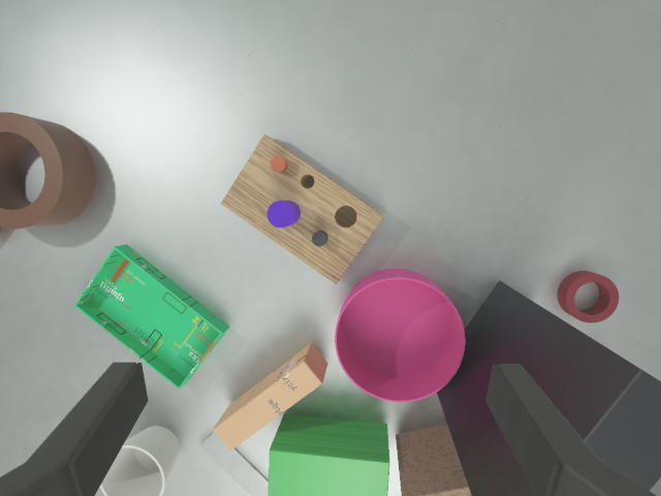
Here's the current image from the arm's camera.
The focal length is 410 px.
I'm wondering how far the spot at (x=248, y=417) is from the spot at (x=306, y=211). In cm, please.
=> 21.2
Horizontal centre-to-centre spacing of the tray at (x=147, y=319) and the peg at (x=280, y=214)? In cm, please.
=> 19.1
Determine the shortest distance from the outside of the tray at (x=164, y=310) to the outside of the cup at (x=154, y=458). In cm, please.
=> 5.9
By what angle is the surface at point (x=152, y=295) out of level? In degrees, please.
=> 0
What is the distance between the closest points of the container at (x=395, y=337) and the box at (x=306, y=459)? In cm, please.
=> 5.4
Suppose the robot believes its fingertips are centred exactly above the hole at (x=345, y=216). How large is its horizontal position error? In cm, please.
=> 3.2
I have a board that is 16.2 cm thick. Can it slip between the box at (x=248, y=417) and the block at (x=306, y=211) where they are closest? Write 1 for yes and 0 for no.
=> 0
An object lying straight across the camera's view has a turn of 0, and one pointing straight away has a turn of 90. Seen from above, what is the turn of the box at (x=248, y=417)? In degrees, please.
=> 39
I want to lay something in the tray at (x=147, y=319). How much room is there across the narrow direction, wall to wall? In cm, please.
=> 7.8
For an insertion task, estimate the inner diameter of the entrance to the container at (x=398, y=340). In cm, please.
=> 11.4
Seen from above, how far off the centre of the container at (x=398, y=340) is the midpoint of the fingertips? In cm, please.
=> 9.0
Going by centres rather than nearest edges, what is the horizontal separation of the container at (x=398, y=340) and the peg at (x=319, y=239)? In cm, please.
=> 11.8
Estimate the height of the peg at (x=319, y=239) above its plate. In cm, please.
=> 1.1
